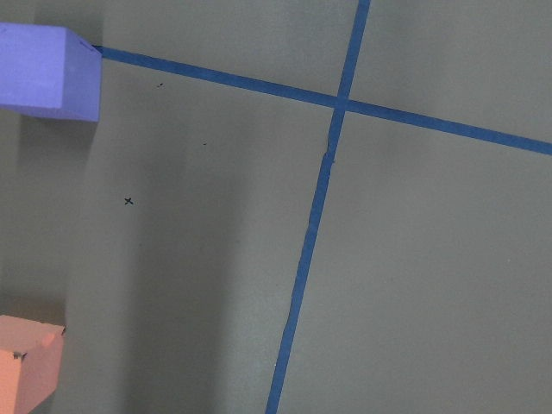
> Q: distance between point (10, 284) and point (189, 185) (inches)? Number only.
7.4
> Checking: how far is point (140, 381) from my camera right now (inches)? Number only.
14.5
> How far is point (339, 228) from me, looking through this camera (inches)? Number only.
14.2
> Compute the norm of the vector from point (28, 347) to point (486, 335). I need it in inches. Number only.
15.6
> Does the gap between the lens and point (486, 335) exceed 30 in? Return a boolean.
False
